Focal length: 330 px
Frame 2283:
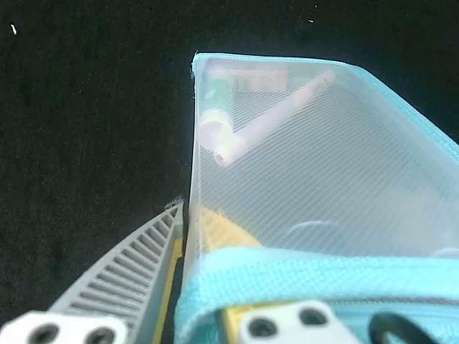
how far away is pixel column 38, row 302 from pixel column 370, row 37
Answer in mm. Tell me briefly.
Roughly 346mm.
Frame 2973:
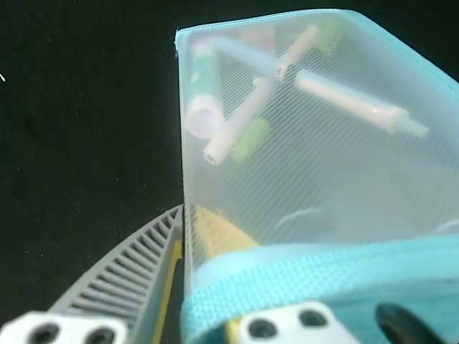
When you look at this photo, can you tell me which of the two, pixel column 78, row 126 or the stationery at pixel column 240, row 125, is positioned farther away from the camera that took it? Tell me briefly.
pixel column 78, row 126
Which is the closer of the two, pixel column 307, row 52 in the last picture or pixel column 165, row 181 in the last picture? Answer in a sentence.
It looks like pixel column 307, row 52 in the last picture is nearer.
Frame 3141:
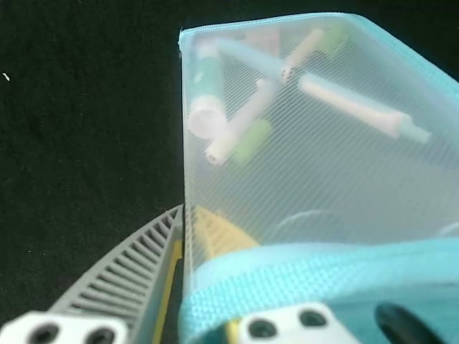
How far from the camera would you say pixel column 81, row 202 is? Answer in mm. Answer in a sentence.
I'd say 284mm.
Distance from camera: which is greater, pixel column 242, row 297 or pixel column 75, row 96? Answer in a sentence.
I think pixel column 75, row 96.
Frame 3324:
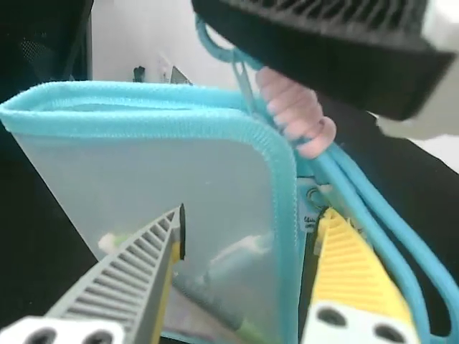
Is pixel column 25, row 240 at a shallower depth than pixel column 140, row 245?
no
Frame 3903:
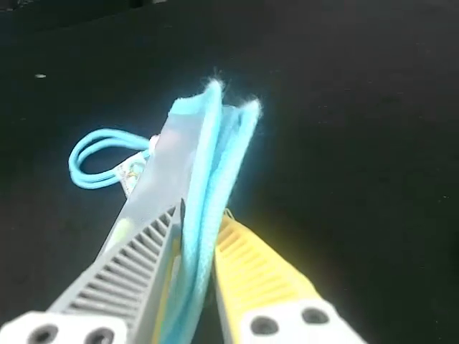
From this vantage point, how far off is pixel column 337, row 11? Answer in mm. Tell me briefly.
Depth: 387mm.
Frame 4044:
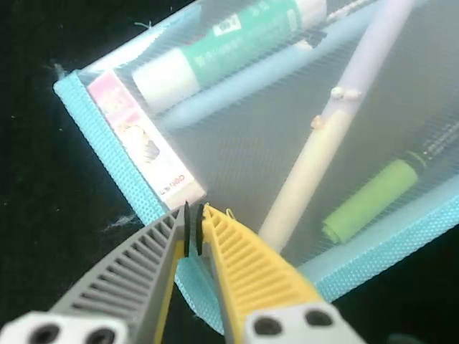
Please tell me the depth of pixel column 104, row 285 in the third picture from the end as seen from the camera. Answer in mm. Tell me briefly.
About 99mm.
